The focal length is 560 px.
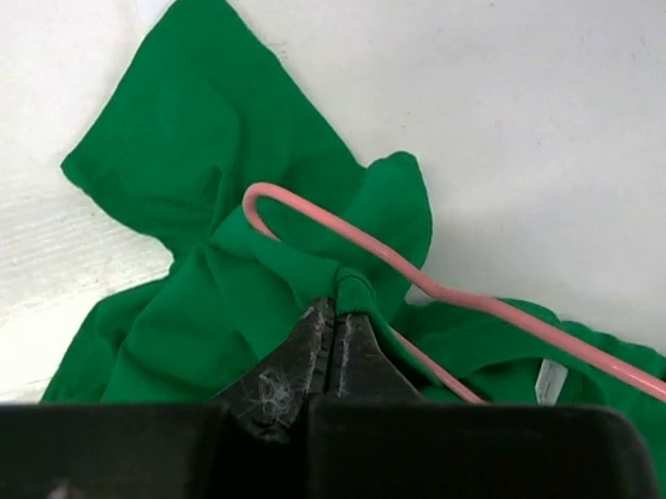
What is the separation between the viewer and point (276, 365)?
9.8 centimetres

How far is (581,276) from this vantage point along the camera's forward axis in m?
0.341

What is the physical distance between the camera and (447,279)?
12.91 inches

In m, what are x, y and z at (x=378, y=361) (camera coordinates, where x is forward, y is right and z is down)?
(0.100, 0.008, 0.020)

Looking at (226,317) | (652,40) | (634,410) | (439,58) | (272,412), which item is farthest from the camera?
(652,40)

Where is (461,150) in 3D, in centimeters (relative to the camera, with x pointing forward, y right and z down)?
(33.7, 7.9, -6.0)

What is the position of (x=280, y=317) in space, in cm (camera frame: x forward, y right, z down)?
(27.0, -2.5, 3.3)

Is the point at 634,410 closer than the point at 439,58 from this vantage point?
Yes

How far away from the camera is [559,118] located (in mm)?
349

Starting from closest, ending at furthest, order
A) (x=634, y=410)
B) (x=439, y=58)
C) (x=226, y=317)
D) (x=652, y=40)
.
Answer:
(x=226, y=317), (x=634, y=410), (x=439, y=58), (x=652, y=40)

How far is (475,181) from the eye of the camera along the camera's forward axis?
0.336m

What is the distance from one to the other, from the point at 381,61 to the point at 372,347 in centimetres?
26.4

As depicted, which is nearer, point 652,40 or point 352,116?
point 352,116

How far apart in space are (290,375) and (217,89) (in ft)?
0.771

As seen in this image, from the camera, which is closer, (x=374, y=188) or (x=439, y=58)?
(x=374, y=188)

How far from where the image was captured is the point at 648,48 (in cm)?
36.3

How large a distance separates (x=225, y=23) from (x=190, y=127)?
0.062m

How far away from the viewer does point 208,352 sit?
0.946ft

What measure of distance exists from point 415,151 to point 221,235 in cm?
12.9

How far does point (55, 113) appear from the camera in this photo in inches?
12.03

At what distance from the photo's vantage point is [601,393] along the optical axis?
295mm

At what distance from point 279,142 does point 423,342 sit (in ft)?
0.430

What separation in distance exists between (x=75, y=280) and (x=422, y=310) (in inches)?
7.27
